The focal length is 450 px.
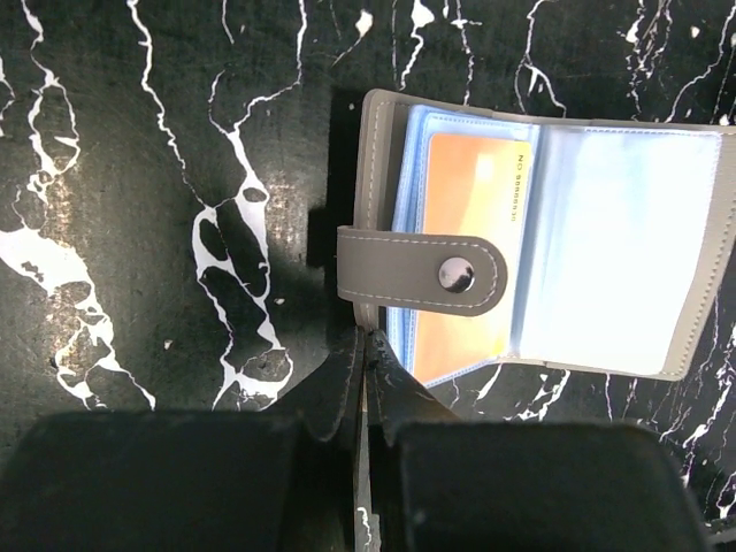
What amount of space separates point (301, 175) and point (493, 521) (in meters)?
0.134

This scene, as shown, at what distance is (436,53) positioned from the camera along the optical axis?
0.509 feet

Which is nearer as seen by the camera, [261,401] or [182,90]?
[182,90]

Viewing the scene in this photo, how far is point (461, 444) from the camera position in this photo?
1.29 inches

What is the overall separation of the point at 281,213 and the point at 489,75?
92 millimetres

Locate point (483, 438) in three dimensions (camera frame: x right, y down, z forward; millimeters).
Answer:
(8, 12, 33)

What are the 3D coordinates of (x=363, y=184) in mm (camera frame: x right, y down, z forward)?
(-2, -28, 134)

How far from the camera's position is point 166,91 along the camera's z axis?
129mm

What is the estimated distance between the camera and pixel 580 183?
0.526ft

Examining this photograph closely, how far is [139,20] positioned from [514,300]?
15.4 cm

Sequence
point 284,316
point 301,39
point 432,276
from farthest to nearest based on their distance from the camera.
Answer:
point 284,316 > point 301,39 > point 432,276

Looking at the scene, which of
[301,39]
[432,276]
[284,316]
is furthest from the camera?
[284,316]

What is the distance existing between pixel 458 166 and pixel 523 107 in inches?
2.28

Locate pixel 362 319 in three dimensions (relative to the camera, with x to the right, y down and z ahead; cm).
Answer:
(-0.2, 1.2, 14.1)

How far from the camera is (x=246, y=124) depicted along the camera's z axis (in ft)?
0.456

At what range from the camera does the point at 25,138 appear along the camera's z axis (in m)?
0.120

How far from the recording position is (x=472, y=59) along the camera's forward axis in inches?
6.32

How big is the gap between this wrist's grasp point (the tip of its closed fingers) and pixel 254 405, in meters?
0.051

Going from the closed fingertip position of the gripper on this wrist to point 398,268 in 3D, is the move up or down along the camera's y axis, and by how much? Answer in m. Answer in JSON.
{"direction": "up", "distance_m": 0.022}

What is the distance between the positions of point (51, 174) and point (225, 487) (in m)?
0.130

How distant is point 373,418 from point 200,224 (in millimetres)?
94

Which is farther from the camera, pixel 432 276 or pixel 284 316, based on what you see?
pixel 284 316

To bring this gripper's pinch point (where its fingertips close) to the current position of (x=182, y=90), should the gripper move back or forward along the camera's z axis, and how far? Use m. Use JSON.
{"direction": "back", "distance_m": 0.019}

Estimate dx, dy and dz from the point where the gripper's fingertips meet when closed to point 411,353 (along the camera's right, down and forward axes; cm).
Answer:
(1.6, 0.5, 0.2)

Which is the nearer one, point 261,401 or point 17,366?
point 17,366

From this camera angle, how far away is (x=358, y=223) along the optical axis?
13.7 cm

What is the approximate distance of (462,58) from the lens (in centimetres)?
15.9
